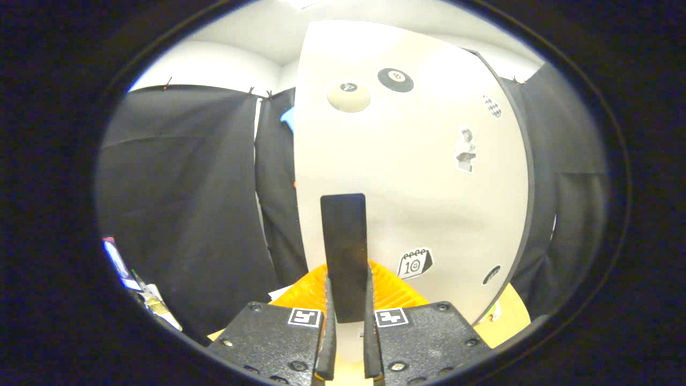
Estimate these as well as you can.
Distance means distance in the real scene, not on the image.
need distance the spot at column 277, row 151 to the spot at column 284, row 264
0.811 meters
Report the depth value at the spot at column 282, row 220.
0.955 meters
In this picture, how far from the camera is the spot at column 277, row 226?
0.966 meters
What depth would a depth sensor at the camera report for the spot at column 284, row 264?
0.977 meters
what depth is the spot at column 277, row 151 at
0.962 meters
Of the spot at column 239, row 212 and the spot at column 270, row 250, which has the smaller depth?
the spot at column 239, row 212
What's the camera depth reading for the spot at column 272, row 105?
0.984 meters
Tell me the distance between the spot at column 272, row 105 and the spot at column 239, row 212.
0.858 meters
